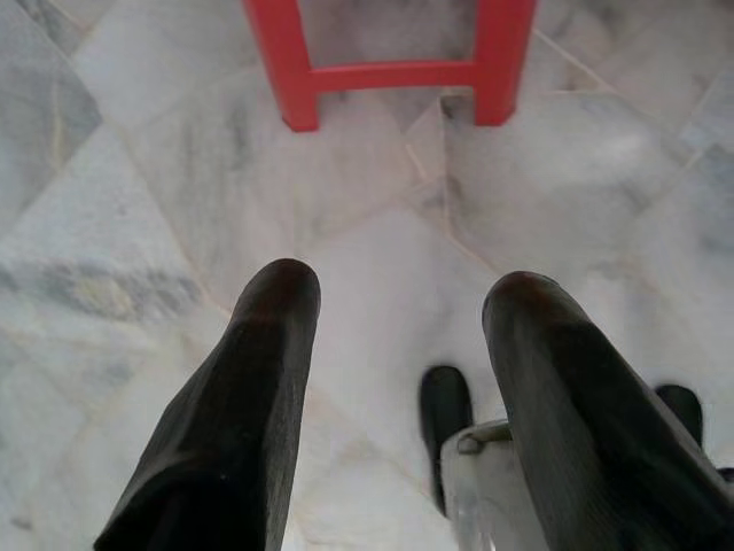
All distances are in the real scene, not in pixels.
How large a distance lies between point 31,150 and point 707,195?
1.002 metres

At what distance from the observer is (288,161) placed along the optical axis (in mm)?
680

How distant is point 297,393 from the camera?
0.082 m

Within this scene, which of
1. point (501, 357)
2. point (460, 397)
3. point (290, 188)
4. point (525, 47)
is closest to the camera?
point (501, 357)

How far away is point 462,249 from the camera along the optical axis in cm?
64.1

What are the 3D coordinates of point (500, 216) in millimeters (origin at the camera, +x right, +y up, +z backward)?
(182, 79, -642)

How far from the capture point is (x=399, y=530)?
0.610 meters

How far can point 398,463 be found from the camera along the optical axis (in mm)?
619

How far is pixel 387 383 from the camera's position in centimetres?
63.0

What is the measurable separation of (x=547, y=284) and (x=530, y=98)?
2.123 feet

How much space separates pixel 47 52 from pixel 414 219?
661 mm

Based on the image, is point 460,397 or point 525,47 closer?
point 525,47

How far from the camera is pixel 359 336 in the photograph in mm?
640

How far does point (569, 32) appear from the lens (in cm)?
66.2

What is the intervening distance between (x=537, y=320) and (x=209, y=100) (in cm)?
73.7

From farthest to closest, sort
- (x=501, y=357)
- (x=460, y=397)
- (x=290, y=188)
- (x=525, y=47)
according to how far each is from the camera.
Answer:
(x=290, y=188) > (x=460, y=397) > (x=525, y=47) > (x=501, y=357)

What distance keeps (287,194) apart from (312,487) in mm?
409

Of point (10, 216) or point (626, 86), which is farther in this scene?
point (10, 216)

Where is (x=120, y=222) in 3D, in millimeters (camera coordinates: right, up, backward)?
(-375, 77, -699)

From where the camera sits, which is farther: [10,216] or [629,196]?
[10,216]

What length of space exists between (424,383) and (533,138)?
1.224 feet

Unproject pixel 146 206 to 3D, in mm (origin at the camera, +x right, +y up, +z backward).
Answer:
(-336, 101, -698)

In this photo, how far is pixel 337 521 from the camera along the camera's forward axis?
0.619 meters
